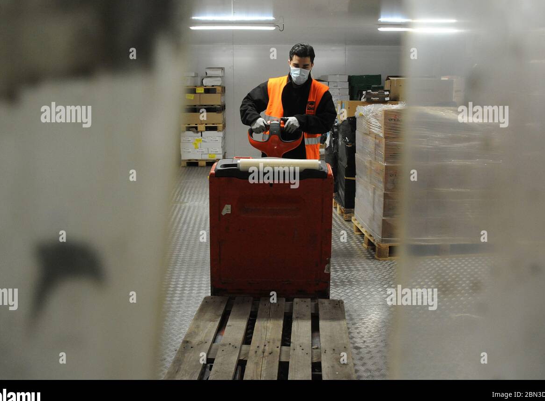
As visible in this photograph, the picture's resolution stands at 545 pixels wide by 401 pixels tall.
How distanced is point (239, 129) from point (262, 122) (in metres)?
7.87

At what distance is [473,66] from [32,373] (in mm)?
1589

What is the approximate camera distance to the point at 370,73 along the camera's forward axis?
11.1 meters

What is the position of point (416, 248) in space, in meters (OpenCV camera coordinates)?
(0.63, 0.21, 1.90)

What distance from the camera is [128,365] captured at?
105cm

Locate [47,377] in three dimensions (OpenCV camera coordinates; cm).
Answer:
(-51, 40, 100)

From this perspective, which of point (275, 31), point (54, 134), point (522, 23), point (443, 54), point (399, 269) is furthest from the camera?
point (275, 31)

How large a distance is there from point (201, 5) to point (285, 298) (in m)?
1.87

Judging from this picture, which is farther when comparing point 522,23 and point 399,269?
point 399,269

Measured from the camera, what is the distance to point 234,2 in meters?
6.00

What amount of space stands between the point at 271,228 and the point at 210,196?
398 millimetres

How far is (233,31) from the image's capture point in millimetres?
8458

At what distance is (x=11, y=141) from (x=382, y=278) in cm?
311

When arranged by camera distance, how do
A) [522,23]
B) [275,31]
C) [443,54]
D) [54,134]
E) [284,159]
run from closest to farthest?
[54,134] → [522,23] → [443,54] → [284,159] → [275,31]

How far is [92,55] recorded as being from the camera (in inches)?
35.0

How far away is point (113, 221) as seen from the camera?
0.95 meters

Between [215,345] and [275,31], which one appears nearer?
[215,345]

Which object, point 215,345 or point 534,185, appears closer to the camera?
point 534,185

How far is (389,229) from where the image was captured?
12.7 feet

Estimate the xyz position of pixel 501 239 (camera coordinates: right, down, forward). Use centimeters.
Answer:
(79, 14, 152)

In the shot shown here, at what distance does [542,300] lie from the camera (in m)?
1.50

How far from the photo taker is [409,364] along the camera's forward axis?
2.09 meters

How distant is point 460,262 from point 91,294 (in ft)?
4.55
